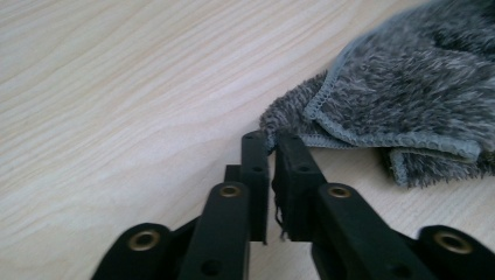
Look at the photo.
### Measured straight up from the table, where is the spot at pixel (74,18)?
about 0.000 m

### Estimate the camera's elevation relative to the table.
about 0.128 m

